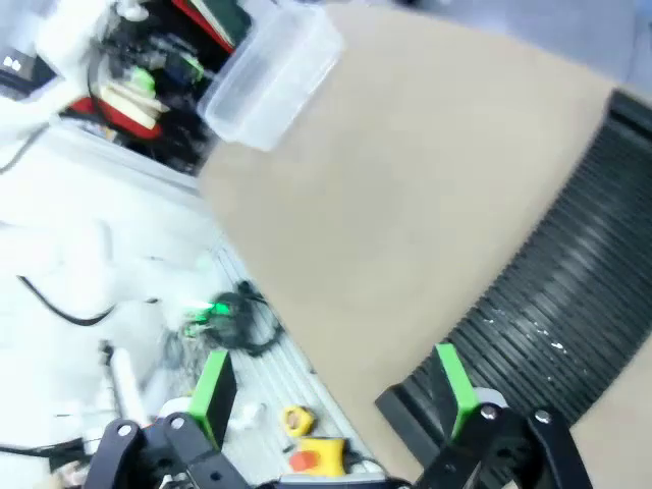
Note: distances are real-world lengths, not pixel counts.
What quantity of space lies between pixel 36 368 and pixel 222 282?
1263 mm

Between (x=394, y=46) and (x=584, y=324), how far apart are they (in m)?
0.555

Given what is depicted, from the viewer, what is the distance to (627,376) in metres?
0.259

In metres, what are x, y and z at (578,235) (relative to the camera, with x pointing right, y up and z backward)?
(0.267, 0.018, -0.328)

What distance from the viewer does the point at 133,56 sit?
45.8 cm

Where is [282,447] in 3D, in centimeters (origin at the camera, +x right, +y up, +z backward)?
(-9.2, -40.9, -69.5)

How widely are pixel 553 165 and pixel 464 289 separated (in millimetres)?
190

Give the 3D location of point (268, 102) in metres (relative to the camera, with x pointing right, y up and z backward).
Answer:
(-0.108, 0.280, -0.643)

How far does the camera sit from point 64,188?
4.841 feet

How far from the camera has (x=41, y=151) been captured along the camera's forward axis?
1.311 meters

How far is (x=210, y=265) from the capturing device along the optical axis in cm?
101.4

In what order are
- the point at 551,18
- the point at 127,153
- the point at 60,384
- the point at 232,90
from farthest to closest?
the point at 127,153 > the point at 60,384 > the point at 551,18 > the point at 232,90

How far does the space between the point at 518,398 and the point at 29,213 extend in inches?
79.79

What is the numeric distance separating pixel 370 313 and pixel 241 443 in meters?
0.524

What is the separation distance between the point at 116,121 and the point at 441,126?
1792 mm

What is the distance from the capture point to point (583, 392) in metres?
0.283

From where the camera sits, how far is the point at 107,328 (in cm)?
169.3

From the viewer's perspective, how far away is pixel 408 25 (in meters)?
0.591

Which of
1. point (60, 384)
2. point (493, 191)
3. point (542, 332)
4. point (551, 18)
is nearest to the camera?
point (542, 332)

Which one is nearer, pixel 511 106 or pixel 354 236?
pixel 511 106

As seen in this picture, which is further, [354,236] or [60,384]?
[60,384]

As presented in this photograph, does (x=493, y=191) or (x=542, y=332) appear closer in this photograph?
(x=542, y=332)

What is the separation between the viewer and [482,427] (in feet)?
0.284
